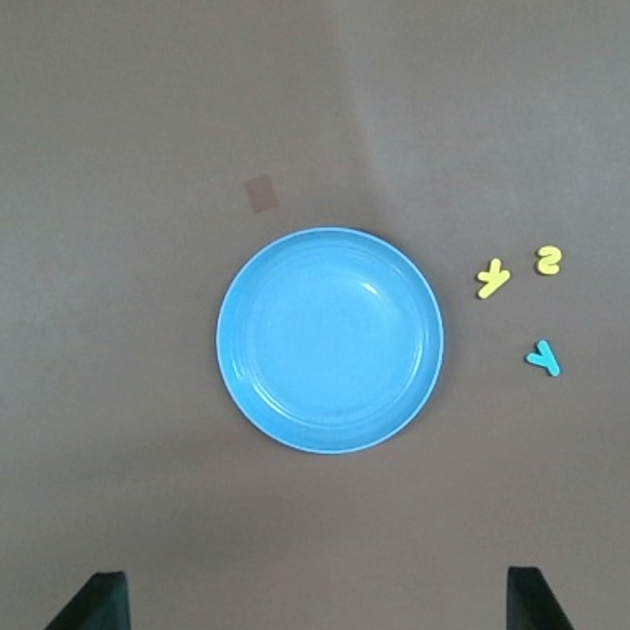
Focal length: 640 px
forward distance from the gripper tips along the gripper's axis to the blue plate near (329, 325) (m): 0.414
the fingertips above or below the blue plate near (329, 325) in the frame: below
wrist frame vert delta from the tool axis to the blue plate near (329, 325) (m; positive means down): -0.039
